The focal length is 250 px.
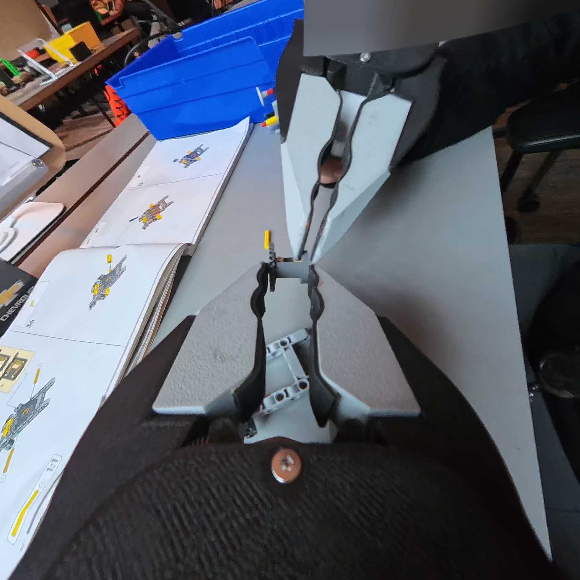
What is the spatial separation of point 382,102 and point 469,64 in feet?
0.493

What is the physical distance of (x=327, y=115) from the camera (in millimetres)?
137

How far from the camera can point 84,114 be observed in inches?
136.59

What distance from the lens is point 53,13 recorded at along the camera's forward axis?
2814mm

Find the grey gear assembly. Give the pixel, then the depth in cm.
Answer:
(288,270), 13.9 cm

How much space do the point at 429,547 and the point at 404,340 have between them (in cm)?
5.3

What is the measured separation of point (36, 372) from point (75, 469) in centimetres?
26.7

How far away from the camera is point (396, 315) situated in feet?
0.571

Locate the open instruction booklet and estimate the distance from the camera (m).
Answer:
(97, 289), 0.269 m

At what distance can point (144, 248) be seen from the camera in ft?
0.901

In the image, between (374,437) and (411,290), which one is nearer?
(374,437)

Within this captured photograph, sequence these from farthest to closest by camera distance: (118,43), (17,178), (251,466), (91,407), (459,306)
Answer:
(118,43) → (17,178) → (91,407) → (459,306) → (251,466)

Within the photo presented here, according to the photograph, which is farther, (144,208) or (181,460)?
(144,208)

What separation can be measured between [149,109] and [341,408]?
56.1 cm

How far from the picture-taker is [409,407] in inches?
2.52

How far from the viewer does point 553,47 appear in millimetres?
204

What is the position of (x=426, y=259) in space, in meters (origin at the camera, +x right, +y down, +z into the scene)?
(0.104, -0.024, 0.191)

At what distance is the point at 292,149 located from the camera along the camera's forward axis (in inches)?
5.38

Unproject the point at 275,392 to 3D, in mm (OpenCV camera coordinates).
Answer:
(-9, 64, 157)
